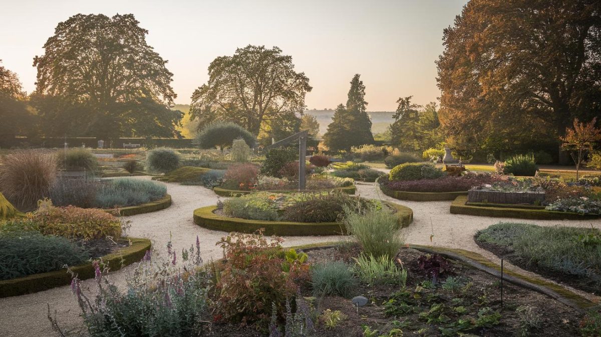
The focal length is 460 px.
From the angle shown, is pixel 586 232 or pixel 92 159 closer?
pixel 586 232

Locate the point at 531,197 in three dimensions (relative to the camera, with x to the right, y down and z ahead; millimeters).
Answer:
(5735, 710, 11453)

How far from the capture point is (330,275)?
188 inches

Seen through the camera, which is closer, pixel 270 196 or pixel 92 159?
pixel 270 196

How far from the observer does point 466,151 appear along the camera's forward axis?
103ft

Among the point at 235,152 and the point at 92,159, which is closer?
the point at 92,159

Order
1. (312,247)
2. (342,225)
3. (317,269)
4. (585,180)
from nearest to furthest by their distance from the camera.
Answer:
(317,269), (312,247), (342,225), (585,180)

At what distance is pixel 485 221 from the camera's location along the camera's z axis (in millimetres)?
10195

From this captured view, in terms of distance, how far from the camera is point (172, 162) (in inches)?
856

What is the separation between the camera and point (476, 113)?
2727cm

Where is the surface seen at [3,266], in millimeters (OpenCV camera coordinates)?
(-3554, 1176, 5516)

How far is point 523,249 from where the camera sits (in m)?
6.64

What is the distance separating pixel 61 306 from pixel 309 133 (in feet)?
186

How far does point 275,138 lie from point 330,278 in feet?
131

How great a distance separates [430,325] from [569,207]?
8311 mm

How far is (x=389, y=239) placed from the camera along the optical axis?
5.77 m

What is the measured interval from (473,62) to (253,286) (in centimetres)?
2734

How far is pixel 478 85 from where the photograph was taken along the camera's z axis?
28469 mm

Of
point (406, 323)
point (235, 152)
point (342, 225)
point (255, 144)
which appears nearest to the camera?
point (406, 323)

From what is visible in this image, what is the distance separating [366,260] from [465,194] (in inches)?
364

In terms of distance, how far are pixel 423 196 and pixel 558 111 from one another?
17883 millimetres

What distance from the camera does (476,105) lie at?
89.9ft

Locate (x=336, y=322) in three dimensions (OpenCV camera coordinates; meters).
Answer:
(0.30, 1.30, 3.88)
